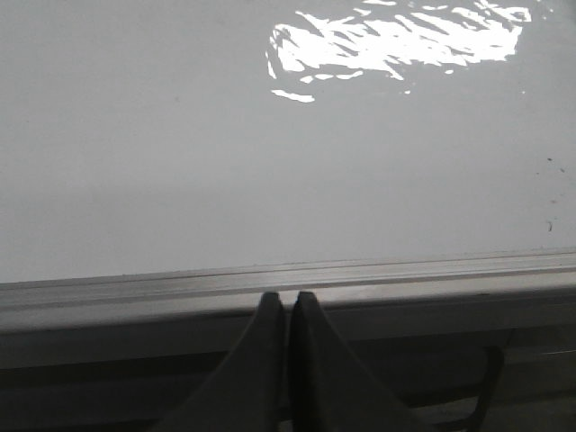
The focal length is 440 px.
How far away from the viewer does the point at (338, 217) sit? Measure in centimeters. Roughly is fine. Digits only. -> 19
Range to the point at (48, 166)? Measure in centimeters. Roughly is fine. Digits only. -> 19
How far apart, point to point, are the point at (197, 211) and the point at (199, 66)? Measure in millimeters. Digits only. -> 64
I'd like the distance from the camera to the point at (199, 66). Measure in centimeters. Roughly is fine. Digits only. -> 20
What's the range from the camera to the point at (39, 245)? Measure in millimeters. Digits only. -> 182
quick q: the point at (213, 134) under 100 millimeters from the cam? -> no
